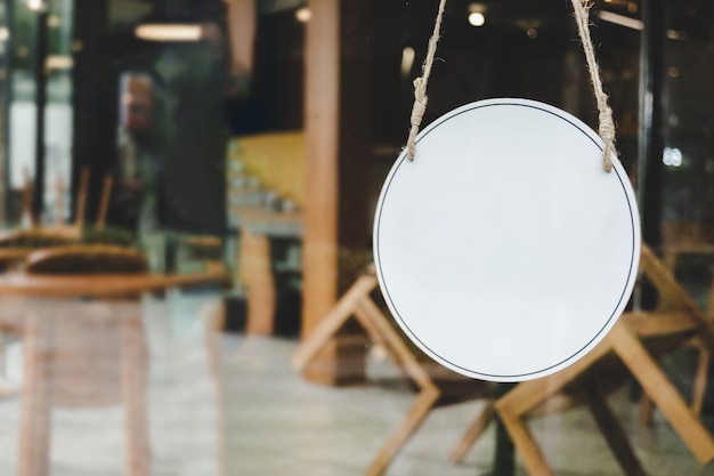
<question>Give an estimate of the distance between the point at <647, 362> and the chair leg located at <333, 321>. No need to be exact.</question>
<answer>0.7 metres.</answer>
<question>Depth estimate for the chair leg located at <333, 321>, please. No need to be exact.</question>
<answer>2.7 metres.</answer>
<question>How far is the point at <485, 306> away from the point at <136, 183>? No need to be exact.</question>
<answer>2.2 metres.</answer>
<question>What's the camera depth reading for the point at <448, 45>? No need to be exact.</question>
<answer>2.2 metres.</answer>
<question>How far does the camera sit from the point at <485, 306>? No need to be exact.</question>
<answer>1.9 metres.</answer>
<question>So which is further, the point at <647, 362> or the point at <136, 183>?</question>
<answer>The point at <136, 183>.</answer>
